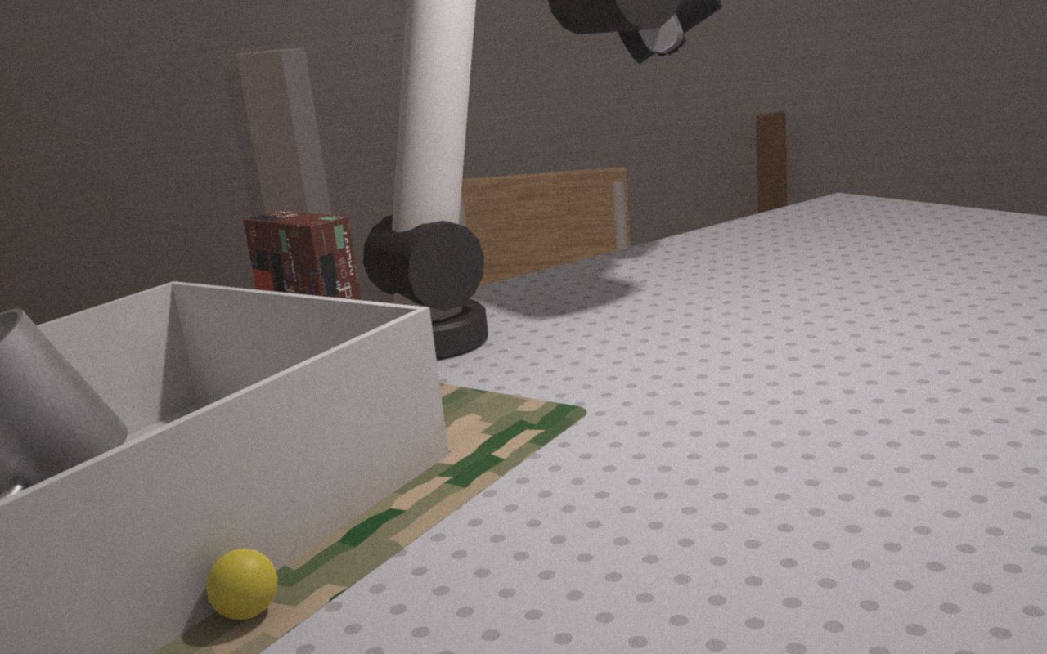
what is distance of the ball at pixel (241, 584) to the camera
I need it in cm. Leave out the unit. -> 54.2
Along the viewing direction, how far away is the spot at (988, 499)? I need it in cm. Leave out the unit. -> 60.7
The spot at (716, 141) closer than 700 centimeters to the lens? (Y/N) -> Y
Quick one: the spot at (132, 98) nearer the lens than the spot at (74, 408)? (Y/N) -> N
Which one's nearer, the spot at (633, 106) or the spot at (376, 250)? -> spot at (376, 250)
Guess how far the spot at (714, 615) is from the lens. I need it in cm. Leave out the unit. -> 52.2
